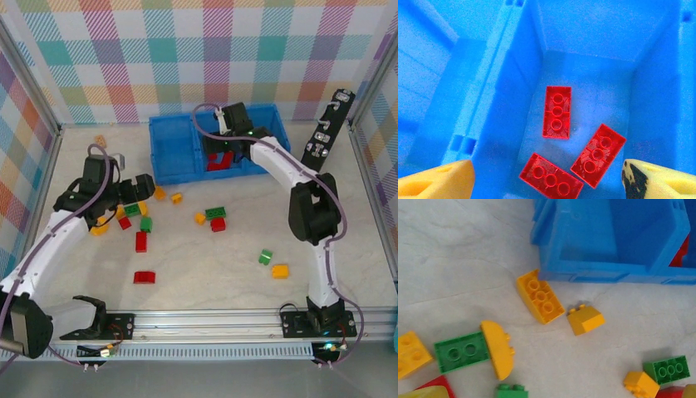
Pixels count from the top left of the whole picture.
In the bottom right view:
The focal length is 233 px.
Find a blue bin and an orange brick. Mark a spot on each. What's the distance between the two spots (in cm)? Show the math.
Blue bin: at (613, 273), depth ≈ 29.3 cm
Orange brick: at (540, 295), depth ≈ 28.3 cm
Difference in the image plane ≈ 9.6 cm
Depth difference = 29.3 - 28.3 = 1.0 cm
Total distance = √(difference in the image plane² + depth difference²) = √(9.6² + 1.0²) = 9.7 cm
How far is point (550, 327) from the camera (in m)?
0.30
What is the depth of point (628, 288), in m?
0.36
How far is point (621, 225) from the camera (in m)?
0.35
